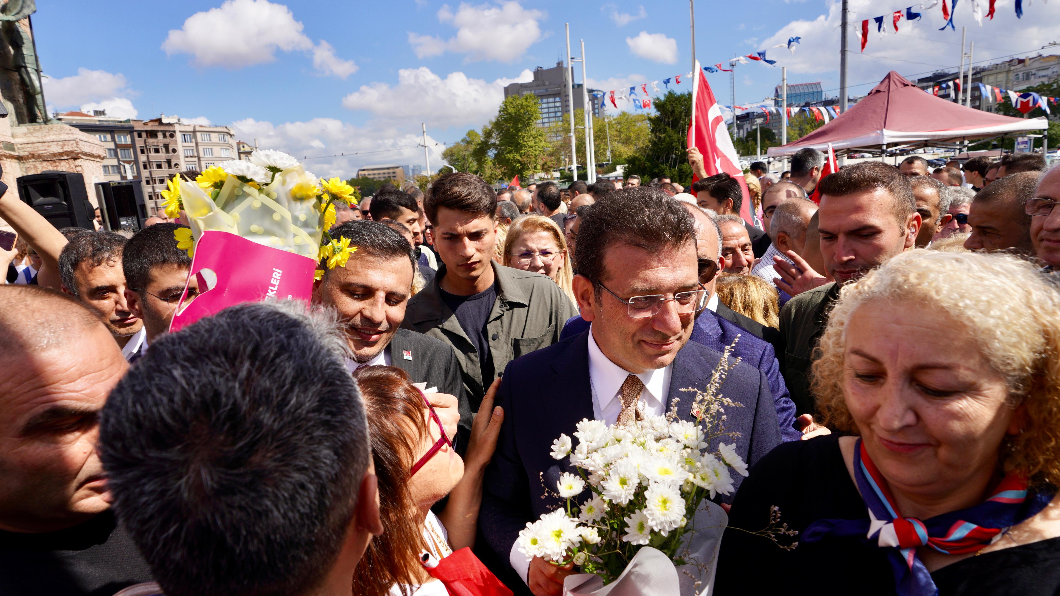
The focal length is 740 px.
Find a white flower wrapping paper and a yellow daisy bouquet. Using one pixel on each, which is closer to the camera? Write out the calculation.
White flower wrapping paper: at (657, 576), depth ≈ 91.2 cm
Yellow daisy bouquet: at (261, 205), depth ≈ 117.5 cm
Comparison: 91.2 < 117.5
Closer: white flower wrapping paper
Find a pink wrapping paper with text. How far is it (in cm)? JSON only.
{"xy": [242, 276], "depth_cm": 112.7}
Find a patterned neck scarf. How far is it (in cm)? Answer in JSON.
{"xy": [930, 530], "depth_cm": 82.6}
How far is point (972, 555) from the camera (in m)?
0.81
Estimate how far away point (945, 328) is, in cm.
83.8
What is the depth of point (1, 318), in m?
0.90
